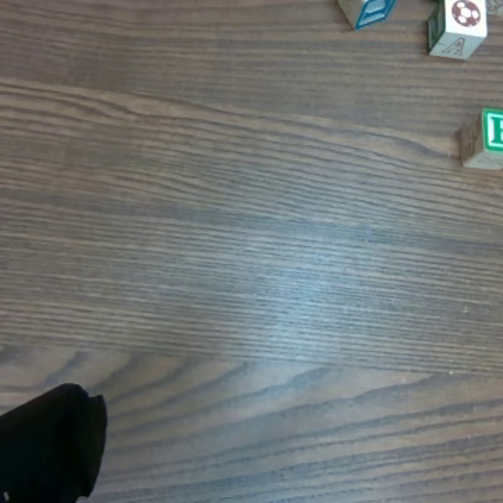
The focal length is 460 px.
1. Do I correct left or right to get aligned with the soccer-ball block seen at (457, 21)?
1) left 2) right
2)
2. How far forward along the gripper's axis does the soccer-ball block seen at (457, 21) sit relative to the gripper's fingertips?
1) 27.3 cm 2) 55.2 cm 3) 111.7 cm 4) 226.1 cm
1)
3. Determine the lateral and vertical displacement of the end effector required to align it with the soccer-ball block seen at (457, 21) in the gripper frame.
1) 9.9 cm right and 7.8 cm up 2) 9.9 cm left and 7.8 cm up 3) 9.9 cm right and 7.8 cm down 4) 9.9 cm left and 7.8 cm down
1)
